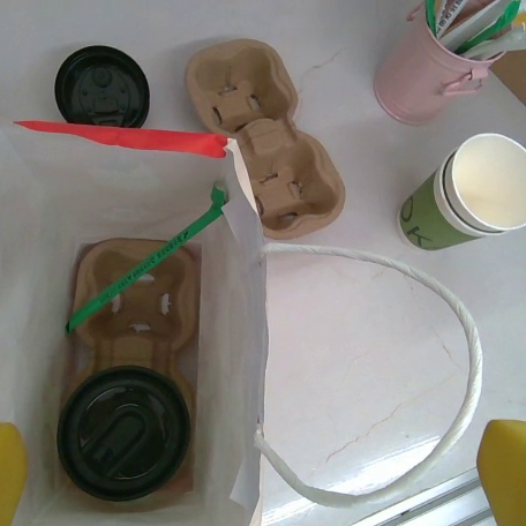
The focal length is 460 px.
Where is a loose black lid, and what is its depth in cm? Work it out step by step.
Location: (102, 87)
Edges: (54, 82), (147, 89)
Size in pixels = √((147 − 54)² + (89 − 82)²) = 93 px
Actual size ≈ 8.9 cm
Distance from the camera = focal length × actual size / size in pixels = 460 × 8.9 / 93 = 44.0 cm
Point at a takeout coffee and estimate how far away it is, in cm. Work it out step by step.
Location: (124, 433)
Edges: (124, 366), (124, 501)
Size in pixels = 501 − 366 = 135 px
Actual size ≈ 8.7 cm
Distance from the camera = focal length × actual size / size in pixels = 460 × 8.7 / 135 = 29.6 cm
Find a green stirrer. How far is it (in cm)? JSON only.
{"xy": [144, 263], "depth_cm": 33.2}
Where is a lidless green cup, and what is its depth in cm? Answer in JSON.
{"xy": [479, 190], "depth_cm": 44.6}
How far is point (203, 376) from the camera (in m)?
0.37
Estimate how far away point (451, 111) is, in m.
0.55
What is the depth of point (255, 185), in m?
0.48
